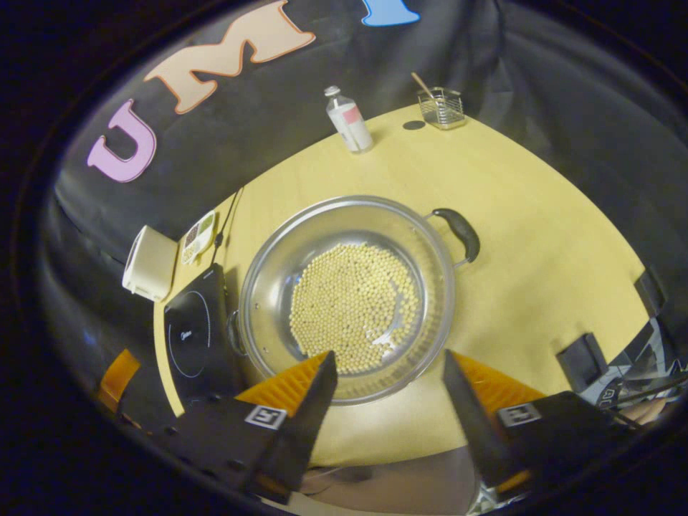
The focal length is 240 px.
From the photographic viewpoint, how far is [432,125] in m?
0.441

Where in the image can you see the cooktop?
[190, 337]

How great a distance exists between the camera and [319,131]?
569 millimetres

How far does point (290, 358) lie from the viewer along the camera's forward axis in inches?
11.23

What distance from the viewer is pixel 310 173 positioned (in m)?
0.522

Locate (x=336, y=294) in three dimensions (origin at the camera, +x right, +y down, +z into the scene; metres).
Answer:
(-0.012, 0.059, 0.326)

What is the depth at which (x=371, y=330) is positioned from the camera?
280 mm

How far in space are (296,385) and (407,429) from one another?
21.7 cm

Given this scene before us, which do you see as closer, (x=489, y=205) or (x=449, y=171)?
(x=489, y=205)

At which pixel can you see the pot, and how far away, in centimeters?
(266, 272), 34.1 centimeters

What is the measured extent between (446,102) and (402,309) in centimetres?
48.8

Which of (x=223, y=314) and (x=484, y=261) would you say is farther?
(x=223, y=314)

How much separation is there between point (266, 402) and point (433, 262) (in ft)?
0.701

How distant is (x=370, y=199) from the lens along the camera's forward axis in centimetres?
27.9

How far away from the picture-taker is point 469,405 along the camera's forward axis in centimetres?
7.4

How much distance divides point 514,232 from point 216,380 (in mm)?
549

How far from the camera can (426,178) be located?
36.7cm

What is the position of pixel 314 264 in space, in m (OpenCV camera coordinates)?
(-0.046, 0.011, 0.365)

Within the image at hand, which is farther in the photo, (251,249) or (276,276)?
(251,249)
